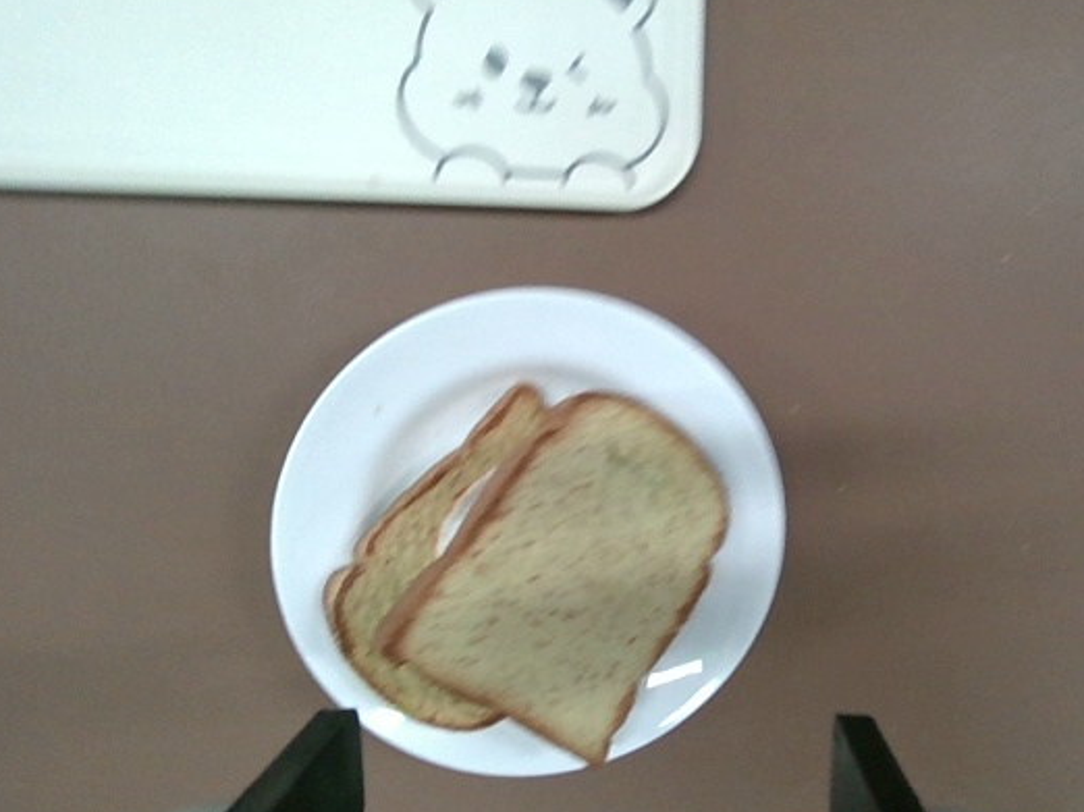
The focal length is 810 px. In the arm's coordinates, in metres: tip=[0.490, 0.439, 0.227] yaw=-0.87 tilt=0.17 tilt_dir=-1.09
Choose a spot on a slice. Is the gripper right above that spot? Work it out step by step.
Slice: pixel (576, 567)
Where the gripper would land: (559, 525)
Error right in the picture ≈ 0.006 m
Error up in the picture ≈ -0.019 m
Picture right, in the arm's axes = (cos(yaw), sin(yaw)) = (cos(-0.87), sin(-0.87)) = (0.645, -0.764)
Picture up, in the arm's axes = (-sin(yaw), cos(yaw)) = (0.764, 0.645)
Move = error right × picture right + error up × picture up = 0.006 × (0.645, -0.764) + (-0.019) × (0.764, 0.645) = (-0.011, -0.017) m
Goal = tip + move = (0.490, 0.439) + (-0.011, -0.017) = (0.479, 0.422) m
Distance to move = √((-0.011)² + (-0.017)²) = 0.02025 m
Lined up (within 0.02 m)? 0.02025 ≥ 0.02, so no
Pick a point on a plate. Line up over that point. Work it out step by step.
Plate: pixel (405, 401)
Where the gripper would land: (559, 525)
Error right in the picture ≈ -0.062 m
Error up in the picture ≈ 0.049 m
Picture right, in the arm's axes = (cos(yaw), sin(yaw)) = (cos(-0.87), sin(-0.87)) = (0.645, -0.764)
Picture up, in the arm's axes = (-sin(yaw), cos(yaw)) = (0.764, 0.645)
Move = error right × picture right + error up × picture up = -0.062 × (0.645, -0.764) + 0.049 × (0.764, 0.645) = (-0.003, 0.079) m
Goal = tip + move = (0.490, 0.439) + (-0.003, 0.079) = (0.487, 0.518) m
Distance to move = √((-0.003)² + 0.079²) = 0.079 m
Already lined up (within 0.02 m)? 0.079 ≥ 0.02, so no
